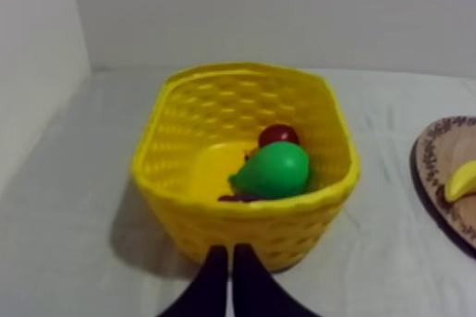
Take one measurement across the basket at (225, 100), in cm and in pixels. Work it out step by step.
True span ≈ 17.7 cm
Edge pixels: (135, 153), (358, 176)
Span in the image = √((358 - 135)² + (176 - 153)²) = 224 px
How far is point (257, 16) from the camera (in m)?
0.60
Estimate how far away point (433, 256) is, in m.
0.30
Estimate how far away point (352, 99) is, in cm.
54.4
